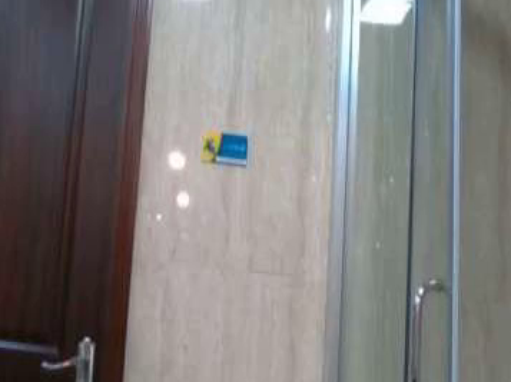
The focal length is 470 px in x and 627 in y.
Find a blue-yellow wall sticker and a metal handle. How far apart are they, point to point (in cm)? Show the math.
Blue-yellow wall sticker: pixel (224, 149), depth ≈ 121.4 cm
Metal handle: pixel (83, 361), depth ≈ 121.0 cm
Difference in the image plane ≈ 55.1 cm
Depth difference = 121.4 - 121.0 = 0.4 cm
Total distance = √(difference in the image plane² + depth difference²) = √(55.1² + 0.4²) = 55.1 cm
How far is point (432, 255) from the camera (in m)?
0.753
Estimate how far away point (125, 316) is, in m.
1.131
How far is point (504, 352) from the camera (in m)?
1.168
